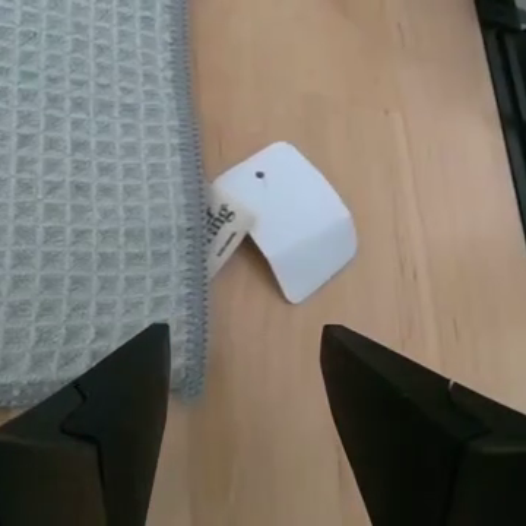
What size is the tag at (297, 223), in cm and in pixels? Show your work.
Physical span ≈ 4.6 cm
Opposite edges: (253, 155), (332, 277)
Span in pixels = √((332 - 253)² + (277 - 155)²) = 145 px
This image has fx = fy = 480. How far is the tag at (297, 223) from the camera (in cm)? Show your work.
Distance = focal length · physical span / span in pixels = 480 · 4.6 / 145 = 15.2 cm
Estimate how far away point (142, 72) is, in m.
0.14
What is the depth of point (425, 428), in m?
0.07
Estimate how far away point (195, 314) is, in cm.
13.0
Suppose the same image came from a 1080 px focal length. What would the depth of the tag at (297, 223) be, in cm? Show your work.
Distance = focal length · physical span / span in pixels = 1080 · 4.6 / 145 = 34.3 cm
